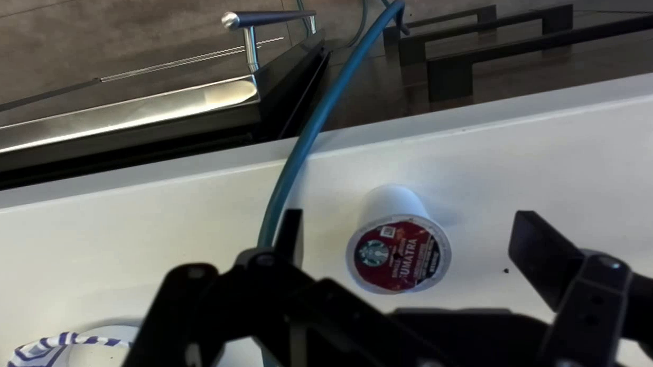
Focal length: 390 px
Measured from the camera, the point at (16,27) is 1.085 meters away.
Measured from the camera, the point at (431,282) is 0.192 meters away.
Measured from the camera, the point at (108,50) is 1.092 meters away.
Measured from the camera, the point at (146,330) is 0.087 meters away.
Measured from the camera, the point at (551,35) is 0.296 meters away.
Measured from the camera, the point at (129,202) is 0.237 meters away.
